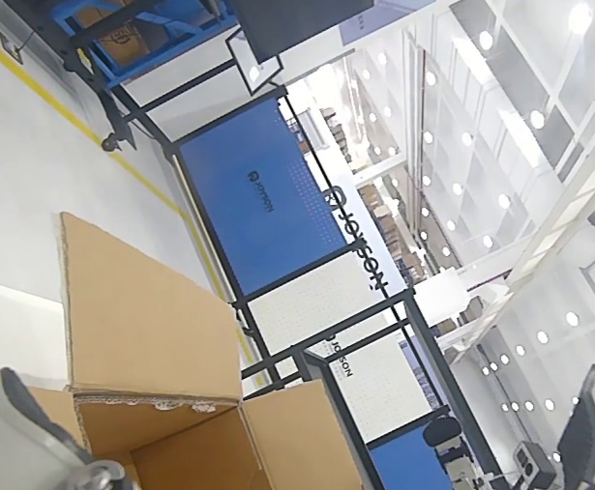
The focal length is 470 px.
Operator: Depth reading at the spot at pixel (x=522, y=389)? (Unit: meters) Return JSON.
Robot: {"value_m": 5.84}
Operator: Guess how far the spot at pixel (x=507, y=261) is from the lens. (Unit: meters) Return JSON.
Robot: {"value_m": 5.92}
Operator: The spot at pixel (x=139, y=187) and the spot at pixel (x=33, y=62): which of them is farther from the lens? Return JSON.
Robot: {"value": "spot at pixel (x=139, y=187)"}
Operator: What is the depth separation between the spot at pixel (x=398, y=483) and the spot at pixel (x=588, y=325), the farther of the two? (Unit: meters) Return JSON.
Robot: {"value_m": 3.12}
